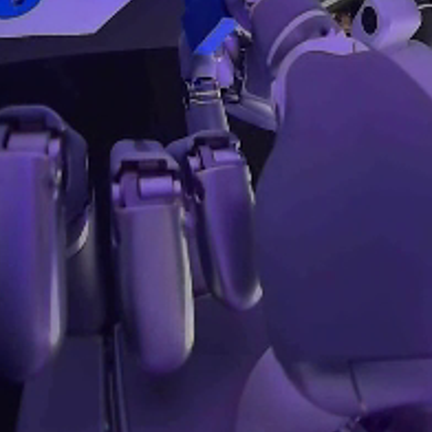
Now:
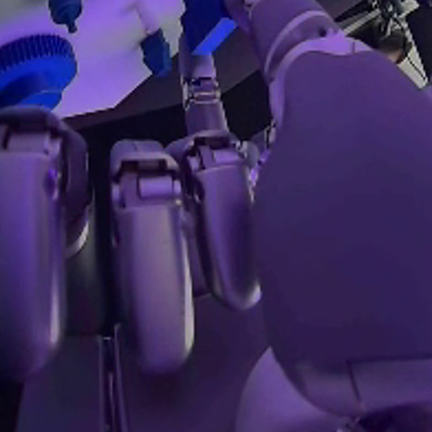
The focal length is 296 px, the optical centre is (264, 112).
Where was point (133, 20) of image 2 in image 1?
out of view
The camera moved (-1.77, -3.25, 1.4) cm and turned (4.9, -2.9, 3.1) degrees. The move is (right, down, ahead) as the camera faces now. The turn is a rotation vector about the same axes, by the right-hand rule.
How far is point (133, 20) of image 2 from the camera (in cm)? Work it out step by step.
Same point in image 1: out of view, so can't triangulate
Estimated depth ≈ 17.7 cm
